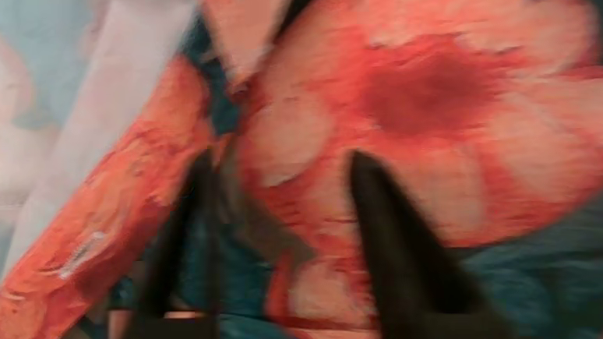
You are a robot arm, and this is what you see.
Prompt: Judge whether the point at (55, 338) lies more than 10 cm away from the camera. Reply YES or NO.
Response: YES

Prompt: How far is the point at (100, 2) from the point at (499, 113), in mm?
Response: about 126 mm

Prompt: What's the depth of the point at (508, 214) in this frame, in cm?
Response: about 14.5 cm

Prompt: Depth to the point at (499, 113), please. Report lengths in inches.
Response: about 5.8 in

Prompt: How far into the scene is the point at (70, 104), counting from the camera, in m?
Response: about 0.157 m

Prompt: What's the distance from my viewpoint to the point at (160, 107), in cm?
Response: about 14.7 cm

